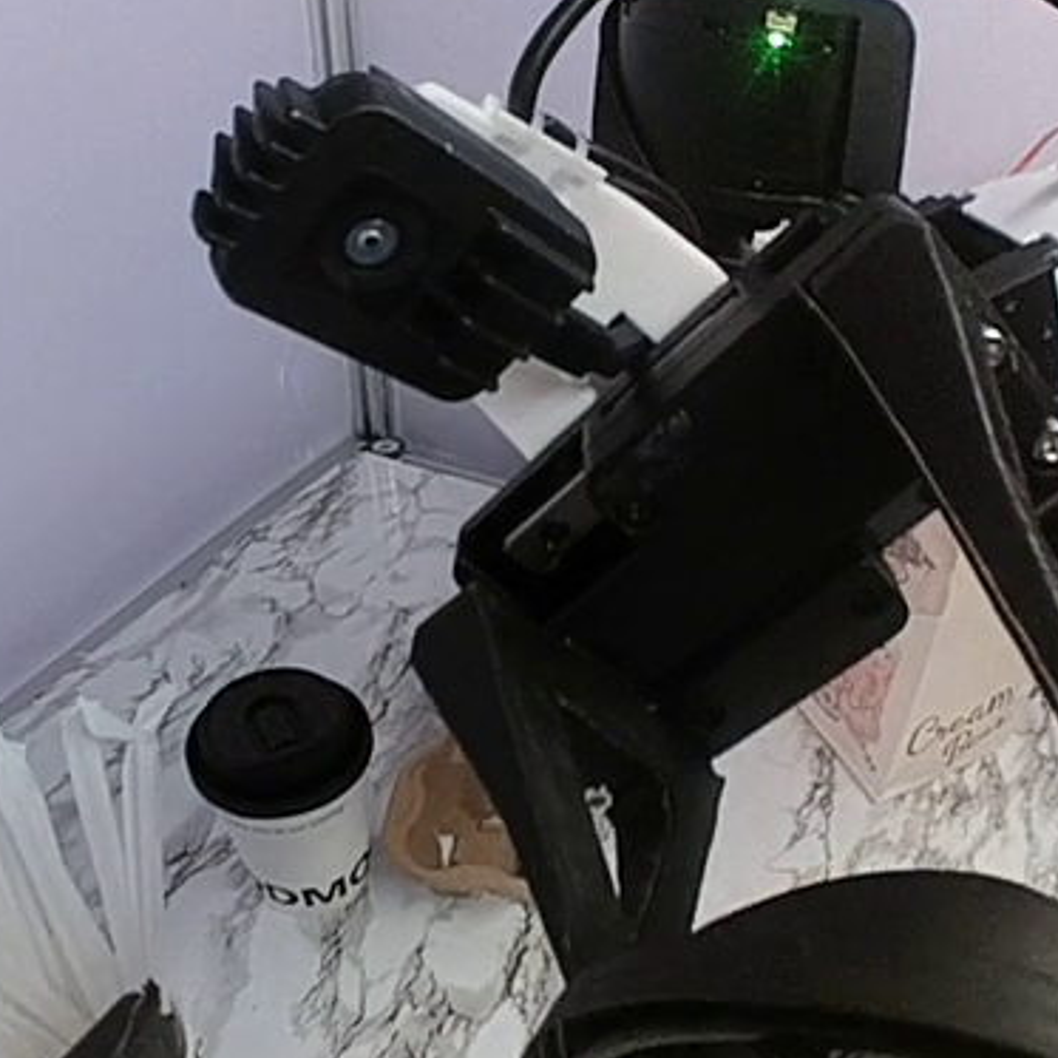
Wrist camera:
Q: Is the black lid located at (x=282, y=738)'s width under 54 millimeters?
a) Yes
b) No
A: b
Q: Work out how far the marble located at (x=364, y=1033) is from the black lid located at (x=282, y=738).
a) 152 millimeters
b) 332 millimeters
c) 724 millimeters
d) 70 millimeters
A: a
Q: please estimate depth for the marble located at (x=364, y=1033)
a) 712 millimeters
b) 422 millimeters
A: b
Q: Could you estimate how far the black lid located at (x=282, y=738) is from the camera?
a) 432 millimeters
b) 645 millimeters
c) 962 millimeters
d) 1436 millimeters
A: a
